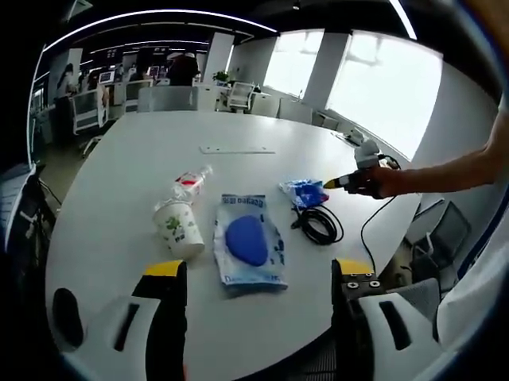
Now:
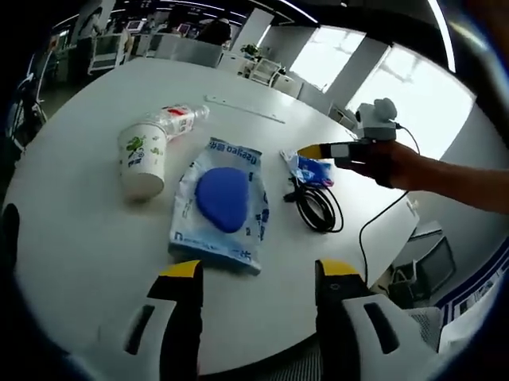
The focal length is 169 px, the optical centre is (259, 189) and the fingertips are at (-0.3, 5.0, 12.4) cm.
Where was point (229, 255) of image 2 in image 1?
[264, 281]
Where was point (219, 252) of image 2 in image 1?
[257, 281]
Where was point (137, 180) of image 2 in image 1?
[185, 249]
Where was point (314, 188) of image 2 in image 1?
[313, 209]
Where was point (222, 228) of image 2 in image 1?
[253, 263]
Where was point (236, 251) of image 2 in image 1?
[268, 277]
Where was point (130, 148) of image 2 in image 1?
[170, 227]
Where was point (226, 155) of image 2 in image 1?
[238, 206]
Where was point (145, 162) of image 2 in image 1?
[188, 235]
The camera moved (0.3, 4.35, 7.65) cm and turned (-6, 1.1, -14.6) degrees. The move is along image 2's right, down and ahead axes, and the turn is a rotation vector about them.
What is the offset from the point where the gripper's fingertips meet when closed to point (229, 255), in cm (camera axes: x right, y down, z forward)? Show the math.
In image 1: (264, 281)
Lens distortion: large, but it mostly cancels out here
Without the rotation = (264, 281) rotated by (6, -1.1, 14.6) degrees = (241, 257)
Shift in x = 241 - 229 = 12 px
Pixels from centre = 241 - 259 = -18 px
Depth = (focal length · move right - pixels from centre · move ahead) / shift = (169 · 0.3 - (-18) · 7.65) / 12 = (50.7 - (-137.7)) / 12 = 188.4 / 12 = 15.7 cm
Right of the camera ≈ -3.0 cm
Down from the camera ≈ 6.7 cm
From the fingertips = (right, down, depth) - fingertips = (-3.0, 6.7, 15.7) - (-0.3, 5.0, 12.4) = (-2.7, 1.7, 3.3) cm
Is that point where the fingertips would close? no
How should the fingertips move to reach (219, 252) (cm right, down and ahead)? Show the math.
In image 1: (257, 281)
Lens distortion: too large to triangulate
Estimated depth ≈ 16.0 cm
Right of the camera ≈ -4.0 cm
Down from the camera ≈ 6.4 cm
From the fingertips = (right, down, depth) - fingertips = (-4.0, 6.4, 16.0) - (-0.3, 5.0, 12.4) = (-3.7, 1.4, 3.6) cm
Is that point where the fingertips would close? no
